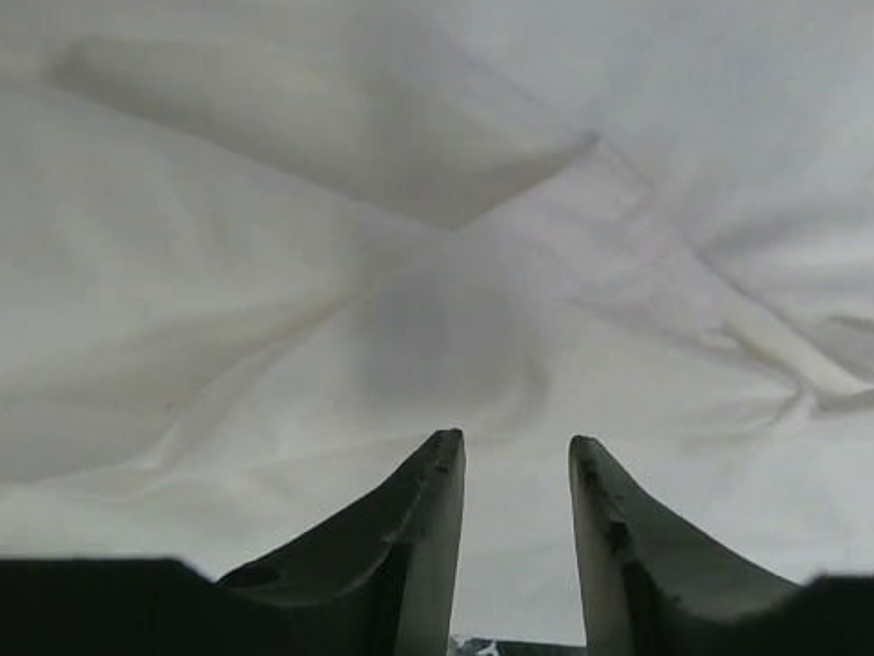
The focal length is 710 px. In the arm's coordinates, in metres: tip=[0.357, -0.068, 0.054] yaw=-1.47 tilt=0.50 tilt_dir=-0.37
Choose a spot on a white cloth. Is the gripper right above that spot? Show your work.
White cloth: at (261, 239)
Where the gripper would land: (478, 369)
Offset right in the image ≈ -0.050 m
Offset up in the image ≈ 0.038 m
Image right, in the arm's axes = (cos(yaw), sin(yaw)) = (cos(-1.47), sin(-1.47)) = (0.101, -0.995)
Image up, in the arm's axes = (-sin(yaw), cos(yaw)) = (0.995, 0.101)
Move = offset right · image right + offset up · image up = -0.050 · (0.101, -0.995) + 0.038 · (0.995, 0.101) = (0.033, 0.054) m
New position = tip + move = (0.357, -0.068) + (0.033, 0.054) = (0.390, -0.014) m
Length of the move = √(0.033² + 0.054²) = 0.063 m
Lined up (within 0.02 m)? 0.063 ≥ 0.02, so no
